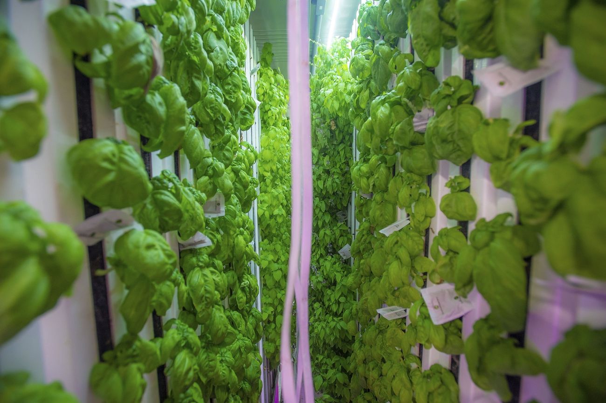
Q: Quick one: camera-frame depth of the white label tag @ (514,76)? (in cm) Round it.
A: 40
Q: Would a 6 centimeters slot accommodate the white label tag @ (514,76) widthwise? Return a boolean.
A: True
